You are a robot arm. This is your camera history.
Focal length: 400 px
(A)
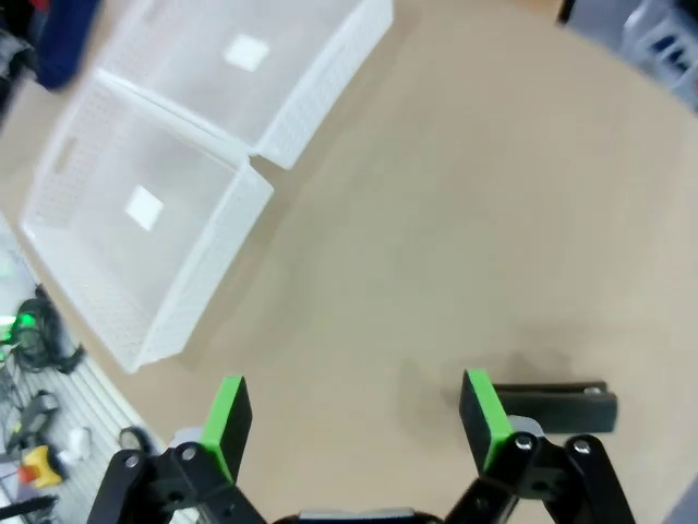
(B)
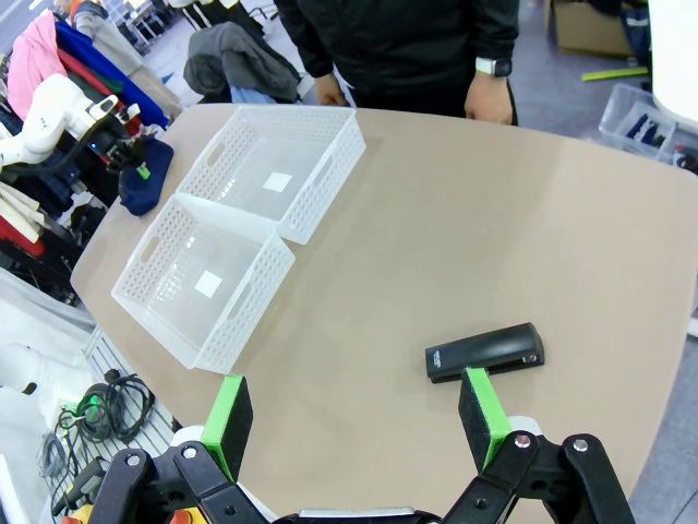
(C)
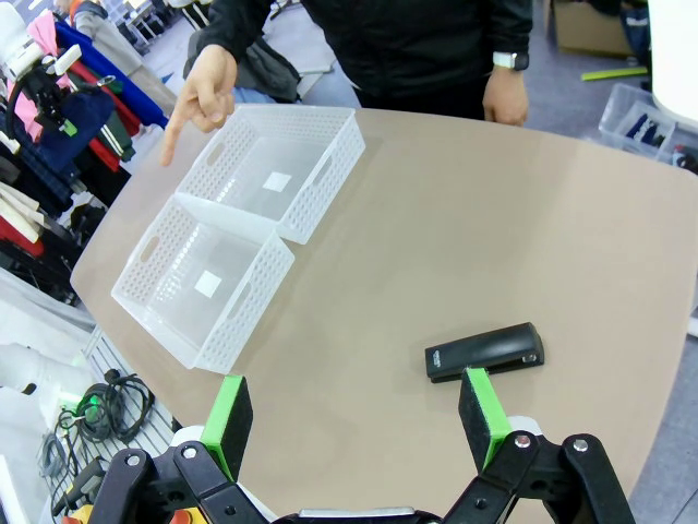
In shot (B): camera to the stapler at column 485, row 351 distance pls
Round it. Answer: 35 cm
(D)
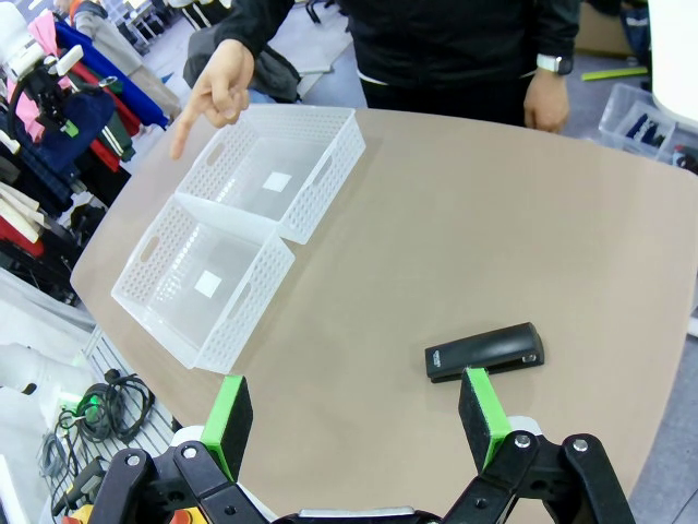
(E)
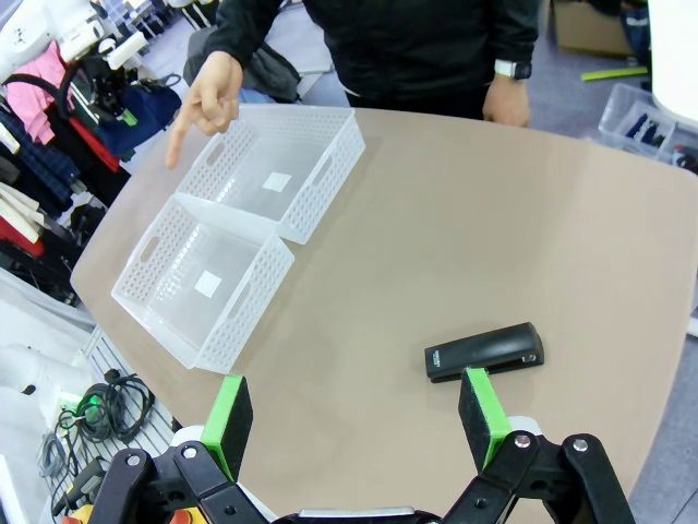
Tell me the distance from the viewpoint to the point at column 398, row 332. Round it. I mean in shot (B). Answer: 45 cm
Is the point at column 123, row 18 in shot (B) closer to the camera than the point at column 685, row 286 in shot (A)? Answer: no
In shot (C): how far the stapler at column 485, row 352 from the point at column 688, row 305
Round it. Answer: 24 cm
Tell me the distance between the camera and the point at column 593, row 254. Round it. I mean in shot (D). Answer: 39 cm
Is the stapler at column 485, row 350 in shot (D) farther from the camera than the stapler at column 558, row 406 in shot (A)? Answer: yes
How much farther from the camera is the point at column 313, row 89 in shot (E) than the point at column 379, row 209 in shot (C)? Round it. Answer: 194 cm
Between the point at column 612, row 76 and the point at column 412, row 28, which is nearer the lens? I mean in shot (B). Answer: the point at column 412, row 28
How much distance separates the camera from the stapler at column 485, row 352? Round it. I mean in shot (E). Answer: 35 cm
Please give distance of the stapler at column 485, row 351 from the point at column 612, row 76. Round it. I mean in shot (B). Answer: 201 cm
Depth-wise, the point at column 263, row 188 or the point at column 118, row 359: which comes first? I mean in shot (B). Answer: the point at column 263, row 188
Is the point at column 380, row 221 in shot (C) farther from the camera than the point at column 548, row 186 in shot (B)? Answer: yes
